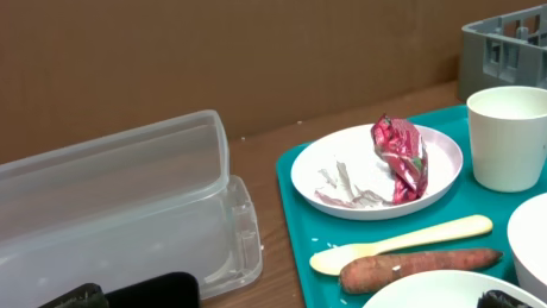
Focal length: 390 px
The spot at pixel (335, 286) sits 30.7 cm from the camera.
The estimated depth of the spot at pixel (108, 206) from the camera is 45.8 cm.
Of the spot at pixel (429, 225) and the spot at pixel (124, 37), nearest the camera position is the spot at pixel (429, 225).
The distance from the spot at pixel (335, 286) to the spot at pixel (108, 206) is 29.0 cm.
The camera sees the spot at pixel (299, 159) at a depth of 46.0 cm.
The distance between the lens and the spot at pixel (117, 4) is 51.7 cm.
